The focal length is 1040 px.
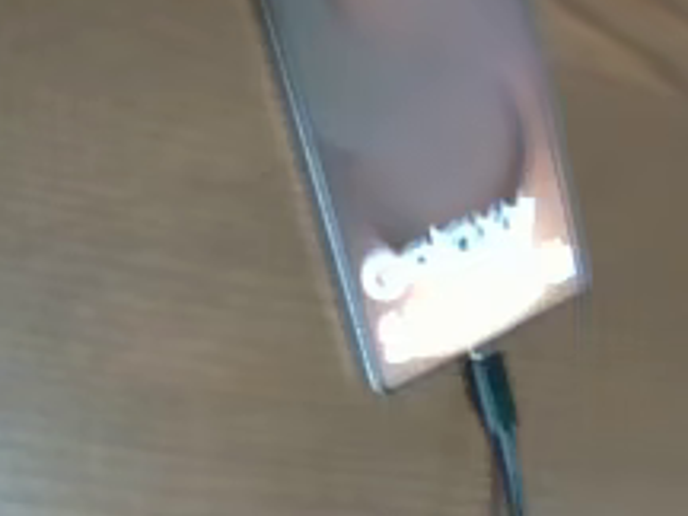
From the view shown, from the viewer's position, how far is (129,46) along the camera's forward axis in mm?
244

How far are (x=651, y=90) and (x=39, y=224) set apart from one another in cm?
20.0

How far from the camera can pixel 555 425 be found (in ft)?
1.12

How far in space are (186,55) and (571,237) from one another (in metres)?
0.13

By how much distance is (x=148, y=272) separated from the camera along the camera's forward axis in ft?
0.84

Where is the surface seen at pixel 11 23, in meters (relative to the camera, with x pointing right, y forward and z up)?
(-0.076, 0.228, 0.054)

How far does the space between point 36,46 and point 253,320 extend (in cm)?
9.1

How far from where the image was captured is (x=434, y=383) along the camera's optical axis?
12.27 inches

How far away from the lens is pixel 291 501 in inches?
11.40

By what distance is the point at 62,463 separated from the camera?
25.0cm

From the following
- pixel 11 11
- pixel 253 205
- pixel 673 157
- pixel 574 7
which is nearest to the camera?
pixel 11 11

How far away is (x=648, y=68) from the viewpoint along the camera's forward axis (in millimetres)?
339

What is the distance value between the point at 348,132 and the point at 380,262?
0.04 metres

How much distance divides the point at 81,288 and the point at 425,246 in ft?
0.32

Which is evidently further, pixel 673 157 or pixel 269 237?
pixel 673 157

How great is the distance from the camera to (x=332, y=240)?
0.919 feet

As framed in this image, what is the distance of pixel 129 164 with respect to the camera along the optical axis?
0.25m

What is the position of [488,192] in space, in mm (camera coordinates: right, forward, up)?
(39, 301, 18)

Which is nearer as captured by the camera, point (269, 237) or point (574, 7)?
point (269, 237)

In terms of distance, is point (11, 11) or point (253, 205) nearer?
point (11, 11)

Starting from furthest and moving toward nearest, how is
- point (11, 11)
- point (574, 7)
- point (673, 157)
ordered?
point (673, 157) → point (574, 7) → point (11, 11)

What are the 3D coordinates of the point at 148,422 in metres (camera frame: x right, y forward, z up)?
(-0.051, 0.262, -0.042)

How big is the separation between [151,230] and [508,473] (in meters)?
0.14
